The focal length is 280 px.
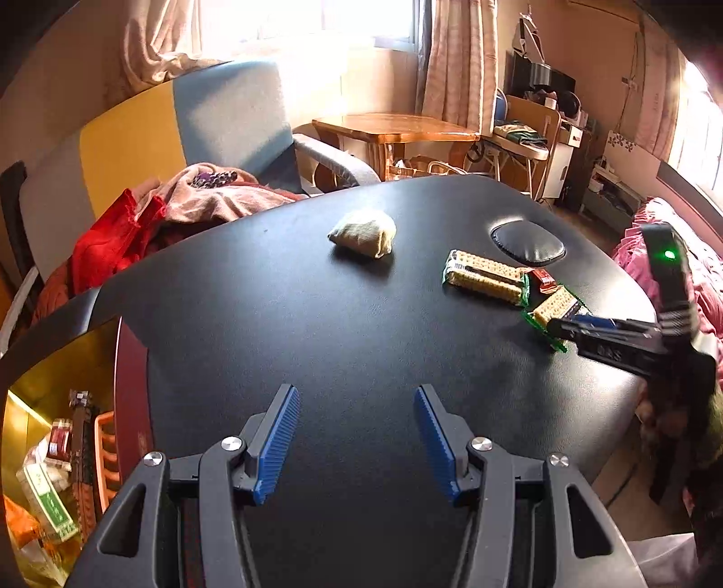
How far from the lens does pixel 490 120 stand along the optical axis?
1.099 meters

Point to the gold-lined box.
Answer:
(45, 394)

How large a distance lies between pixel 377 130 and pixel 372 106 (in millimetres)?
567

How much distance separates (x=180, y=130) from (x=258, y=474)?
991 mm

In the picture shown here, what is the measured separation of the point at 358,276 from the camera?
0.318 meters

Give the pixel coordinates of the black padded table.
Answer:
[316, 326]

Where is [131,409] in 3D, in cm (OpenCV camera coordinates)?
(-18.4, 7.6, 16.4)

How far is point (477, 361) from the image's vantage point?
0.239 metres

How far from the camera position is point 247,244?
0.370 meters

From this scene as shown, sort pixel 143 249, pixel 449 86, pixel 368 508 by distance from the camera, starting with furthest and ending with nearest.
pixel 449 86 > pixel 143 249 > pixel 368 508

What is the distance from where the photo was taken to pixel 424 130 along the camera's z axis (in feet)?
2.637

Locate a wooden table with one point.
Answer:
(393, 129)

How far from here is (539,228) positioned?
41.5 cm

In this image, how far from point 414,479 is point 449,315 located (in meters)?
0.166

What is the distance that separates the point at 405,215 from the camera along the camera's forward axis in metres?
0.415

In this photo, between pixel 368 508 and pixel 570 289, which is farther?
pixel 570 289

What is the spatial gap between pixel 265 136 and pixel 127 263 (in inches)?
23.93

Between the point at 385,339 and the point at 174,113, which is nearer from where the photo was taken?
the point at 385,339

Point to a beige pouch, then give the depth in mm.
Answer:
[364,233], 320 mm

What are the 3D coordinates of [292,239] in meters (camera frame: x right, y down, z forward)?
(-0.088, -0.107, 0.371)

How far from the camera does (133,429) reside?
0.152 m
